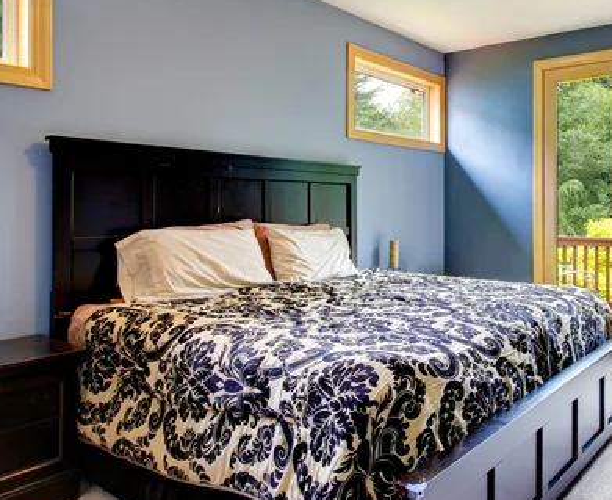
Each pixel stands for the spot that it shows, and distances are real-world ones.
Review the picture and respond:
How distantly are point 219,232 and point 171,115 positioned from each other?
28.5 inches

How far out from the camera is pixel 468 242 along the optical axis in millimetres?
5198

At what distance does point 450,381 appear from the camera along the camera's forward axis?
5.34 ft

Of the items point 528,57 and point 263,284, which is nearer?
point 263,284

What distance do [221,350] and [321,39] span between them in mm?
2835

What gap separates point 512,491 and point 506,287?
1312mm

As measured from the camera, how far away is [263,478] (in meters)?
1.57

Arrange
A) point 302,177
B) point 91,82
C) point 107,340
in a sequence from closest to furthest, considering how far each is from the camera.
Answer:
point 107,340 < point 91,82 < point 302,177

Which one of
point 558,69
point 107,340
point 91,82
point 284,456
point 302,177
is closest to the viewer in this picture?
point 284,456

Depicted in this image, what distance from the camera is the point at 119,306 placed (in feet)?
8.07

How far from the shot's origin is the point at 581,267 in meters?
4.58

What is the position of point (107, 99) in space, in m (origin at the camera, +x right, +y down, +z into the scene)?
(-0.97, -0.74, 2.78)

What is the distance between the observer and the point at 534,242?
189 inches

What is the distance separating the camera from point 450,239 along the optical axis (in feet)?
17.4

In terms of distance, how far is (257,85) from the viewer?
353cm

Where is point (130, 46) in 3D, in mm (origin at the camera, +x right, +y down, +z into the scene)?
(-889, -1036, 2865)

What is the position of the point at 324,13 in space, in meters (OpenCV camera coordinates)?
(0.14, -1.68, 3.97)

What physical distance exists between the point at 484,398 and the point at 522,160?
3.55 m

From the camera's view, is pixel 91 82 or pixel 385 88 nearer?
pixel 91 82

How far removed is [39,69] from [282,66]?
5.27 ft

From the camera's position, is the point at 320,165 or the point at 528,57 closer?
the point at 320,165

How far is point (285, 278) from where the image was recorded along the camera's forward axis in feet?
10.2

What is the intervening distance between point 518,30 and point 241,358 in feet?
13.2
